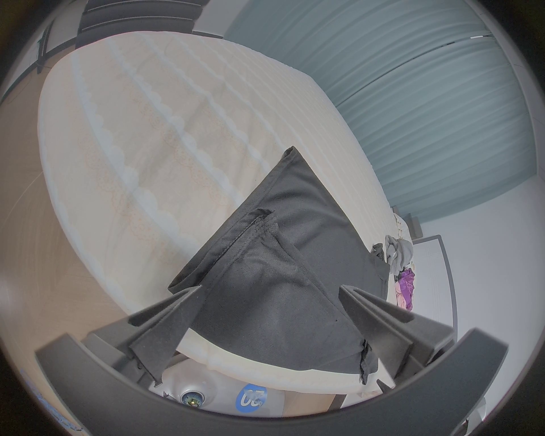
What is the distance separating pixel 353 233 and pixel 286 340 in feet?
0.951

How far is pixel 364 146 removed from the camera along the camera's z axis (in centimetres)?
126.5

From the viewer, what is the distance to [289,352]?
0.143 metres

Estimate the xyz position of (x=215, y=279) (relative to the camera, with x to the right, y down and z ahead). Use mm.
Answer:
(-51, 56, 123)

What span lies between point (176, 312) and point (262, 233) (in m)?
0.120

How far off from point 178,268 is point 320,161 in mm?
356

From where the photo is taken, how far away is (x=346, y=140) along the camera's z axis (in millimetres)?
670

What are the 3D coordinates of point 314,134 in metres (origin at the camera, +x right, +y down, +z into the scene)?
(0.122, -0.238, 0.380)

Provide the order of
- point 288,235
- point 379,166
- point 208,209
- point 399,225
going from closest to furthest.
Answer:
point 208,209, point 288,235, point 399,225, point 379,166

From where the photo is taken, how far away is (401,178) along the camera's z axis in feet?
4.109

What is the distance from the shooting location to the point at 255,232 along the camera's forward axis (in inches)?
6.49

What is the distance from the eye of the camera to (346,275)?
27.1 centimetres

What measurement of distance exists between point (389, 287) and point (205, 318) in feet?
2.461

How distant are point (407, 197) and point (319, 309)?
1.927 metres

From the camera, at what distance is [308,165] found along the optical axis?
0.273 m

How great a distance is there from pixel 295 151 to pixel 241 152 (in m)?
0.104

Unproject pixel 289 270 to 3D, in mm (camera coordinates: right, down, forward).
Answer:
(22, 67, 181)

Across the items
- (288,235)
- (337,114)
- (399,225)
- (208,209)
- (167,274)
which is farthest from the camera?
(399,225)

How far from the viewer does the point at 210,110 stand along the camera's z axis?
0.569ft

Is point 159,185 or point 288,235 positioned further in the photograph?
point 288,235

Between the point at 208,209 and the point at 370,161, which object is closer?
the point at 208,209

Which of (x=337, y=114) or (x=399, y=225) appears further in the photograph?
(x=399, y=225)

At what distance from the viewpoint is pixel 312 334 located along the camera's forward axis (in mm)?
172
